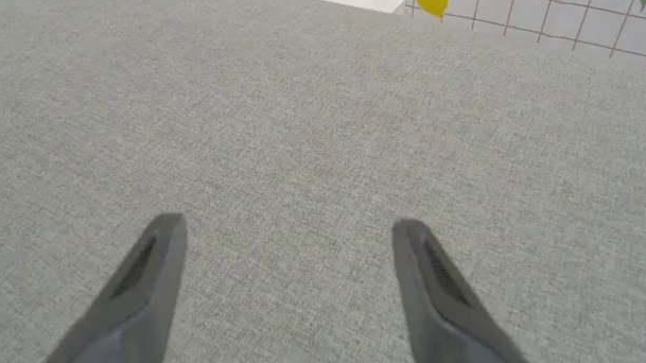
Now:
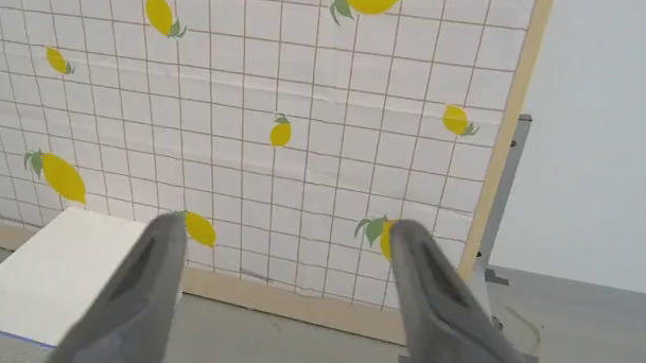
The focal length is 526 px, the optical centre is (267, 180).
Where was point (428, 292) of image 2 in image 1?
on the gripper
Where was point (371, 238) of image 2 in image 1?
out of view
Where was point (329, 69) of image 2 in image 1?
out of view
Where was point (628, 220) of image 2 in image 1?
out of view
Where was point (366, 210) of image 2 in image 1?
out of view
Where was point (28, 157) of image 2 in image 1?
out of view
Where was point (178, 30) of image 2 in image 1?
out of view
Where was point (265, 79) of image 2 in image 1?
out of view
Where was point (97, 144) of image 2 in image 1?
out of view
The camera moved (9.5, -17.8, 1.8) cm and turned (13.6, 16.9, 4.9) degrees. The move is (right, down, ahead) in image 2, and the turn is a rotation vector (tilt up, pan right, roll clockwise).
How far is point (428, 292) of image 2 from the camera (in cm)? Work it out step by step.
In image 1: it moves with the camera, so can't triangulate
Depth by eye ≈ 8.8 cm
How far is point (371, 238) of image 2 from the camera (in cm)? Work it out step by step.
In image 1: out of view, so can't triangulate
Depth by eye ≈ 79.6 cm
